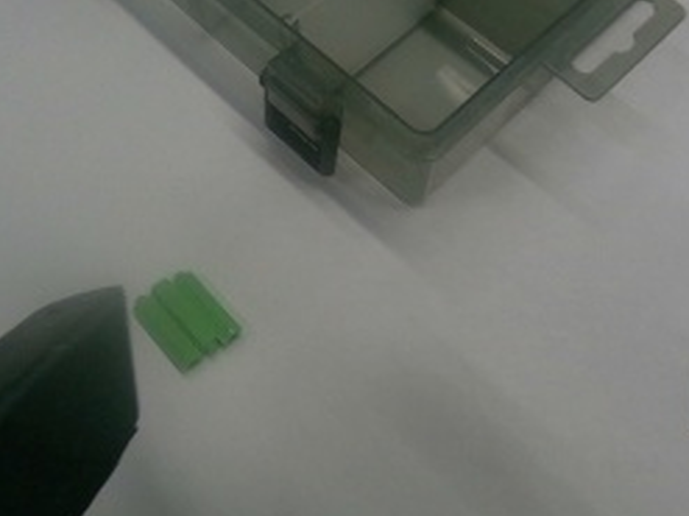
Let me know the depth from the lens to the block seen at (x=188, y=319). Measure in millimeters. 168 millimeters
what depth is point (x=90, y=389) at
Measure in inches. 3.1 inches
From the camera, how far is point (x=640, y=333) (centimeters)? 16.7 centimeters
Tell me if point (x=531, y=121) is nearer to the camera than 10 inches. Yes
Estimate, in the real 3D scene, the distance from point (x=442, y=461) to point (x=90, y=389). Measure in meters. 0.104 meters
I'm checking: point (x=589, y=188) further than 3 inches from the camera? Yes
